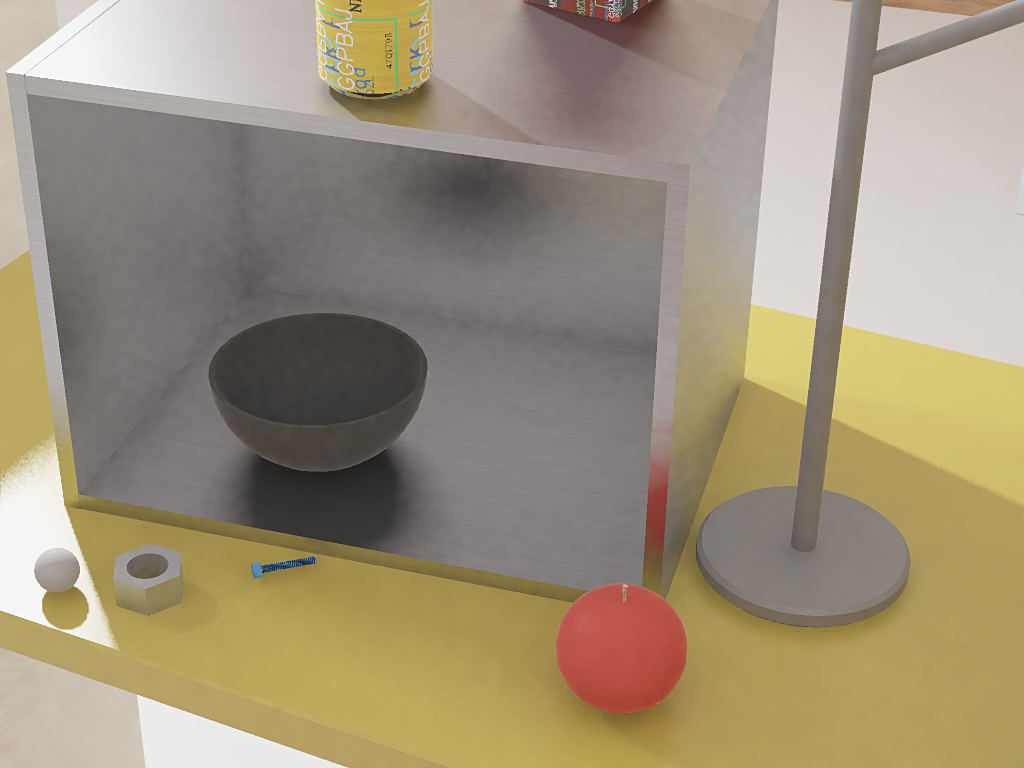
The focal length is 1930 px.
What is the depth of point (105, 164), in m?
1.187
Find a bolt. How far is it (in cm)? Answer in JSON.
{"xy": [278, 566], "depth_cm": 117.4}
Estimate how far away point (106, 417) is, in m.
1.246
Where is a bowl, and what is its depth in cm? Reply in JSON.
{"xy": [318, 388], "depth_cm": 130.9}
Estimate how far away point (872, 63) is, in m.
1.012
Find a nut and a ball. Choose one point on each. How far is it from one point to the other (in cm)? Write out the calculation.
Nut: pixel (148, 579), depth ≈ 113.8 cm
Ball: pixel (57, 570), depth ≈ 114.2 cm
Difference in the image plane ≈ 5.5 cm
Depth difference = 114.2 - 113.8 = 0.4 cm
Total distance = √(difference in the image plane² + depth difference²) = √(5.5² + 0.4²) = 5.5 cm
